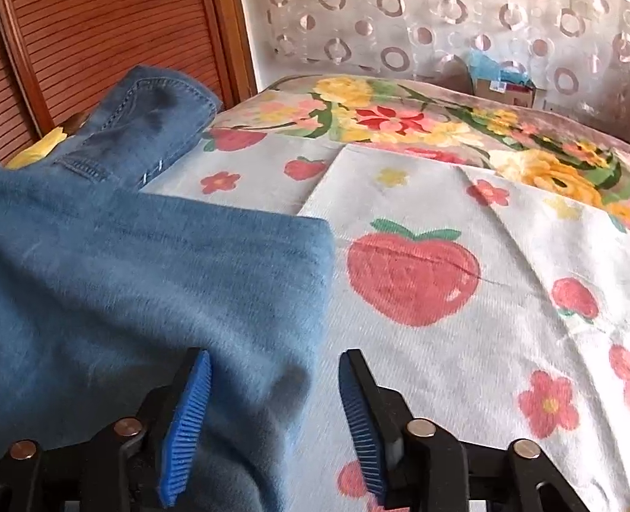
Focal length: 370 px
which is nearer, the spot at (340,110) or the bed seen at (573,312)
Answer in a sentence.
The closer one is the bed seen at (573,312).
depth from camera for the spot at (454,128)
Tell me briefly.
Roughly 960 mm.
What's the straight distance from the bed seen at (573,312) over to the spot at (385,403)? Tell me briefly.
Approximately 189 mm.
